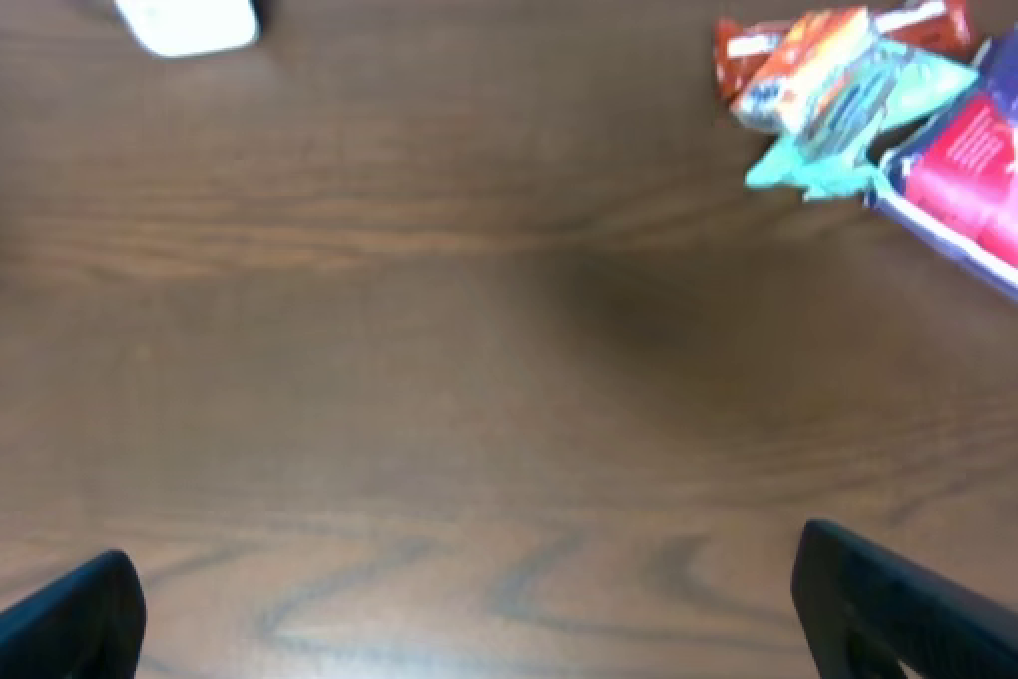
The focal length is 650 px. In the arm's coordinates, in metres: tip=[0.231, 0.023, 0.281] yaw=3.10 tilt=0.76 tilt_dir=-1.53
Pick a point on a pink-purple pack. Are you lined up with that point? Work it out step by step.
Pink-purple pack: pixel (985, 186)
Going straight down, the gripper lands at: (492, 581)
Gap right in the picture: about 0.275 m
Gap up in the picture: about 0.206 m
Picture right, in the arm's axes = (cos(yaw), sin(yaw)) = (cos(3.10), sin(3.10)) = (-0.999, 0.042)
Picture up, in the arm's axes = (-sin(yaw), cos(yaw)) = (-0.042, -0.999)
Move = gap right * picture right + gap up * picture up = 0.275 * (-0.999, 0.042) + 0.206 * (-0.042, -0.999) = (-0.283, -0.194) m
Target = tip + move = (0.231, 0.023) + (-0.283, -0.194) = (-0.052, -0.171) m
Distance to move = sqrt((-0.283)^2 + (-0.194)^2) = 0.343 m
Lined up (within 0.02 m)? 0.343 >= 0.02, so no
